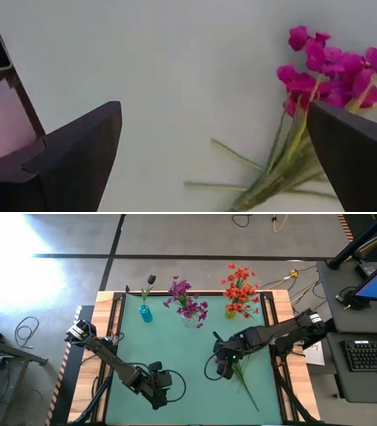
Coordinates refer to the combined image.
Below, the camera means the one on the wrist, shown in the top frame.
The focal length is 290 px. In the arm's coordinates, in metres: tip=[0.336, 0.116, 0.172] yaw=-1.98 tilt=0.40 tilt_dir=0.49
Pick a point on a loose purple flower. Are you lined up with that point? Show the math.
Loose purple flower: pixel (337, 79)
Spot straight below the gripper: (263, 66)
Gap right in the image: about 0.061 m
Gap up in the image: about -0.006 m
Image right, in the arm's axes = (cos(yaw), sin(yaw)) = (cos(-1.98), sin(-1.98)) = (-0.398, -0.917)
Image up, in the arm's axes = (-sin(yaw), cos(yaw)) = (0.917, -0.398)
Move = gap right * image right + gap up * image up = 0.061 * (-0.398, -0.917) + (-0.006) * (0.917, -0.398) = (-0.030, -0.054) m
Target = tip + move = (0.336, 0.116) + (-0.030, -0.054) = (0.306, 0.062) m
Distance to move = sqrt((-0.030)^2 + (-0.054)^2) = 0.062 m
Lined up (within 0.02 m)? 0.062 >= 0.02, so no
